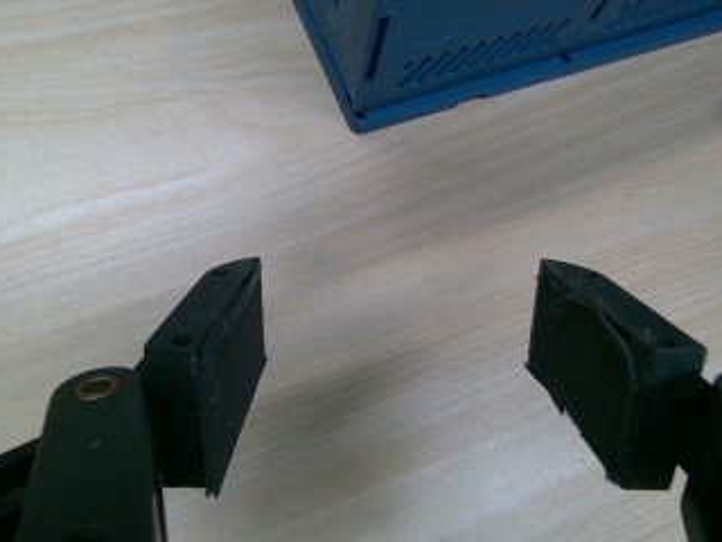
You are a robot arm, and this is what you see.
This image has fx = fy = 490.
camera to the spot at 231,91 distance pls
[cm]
about 16.1 cm
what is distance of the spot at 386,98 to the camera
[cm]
about 15.7 cm
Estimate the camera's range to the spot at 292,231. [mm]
about 149 mm
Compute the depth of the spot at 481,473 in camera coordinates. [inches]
about 5.3 in
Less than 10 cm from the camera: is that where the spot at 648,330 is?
yes
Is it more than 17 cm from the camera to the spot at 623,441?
no
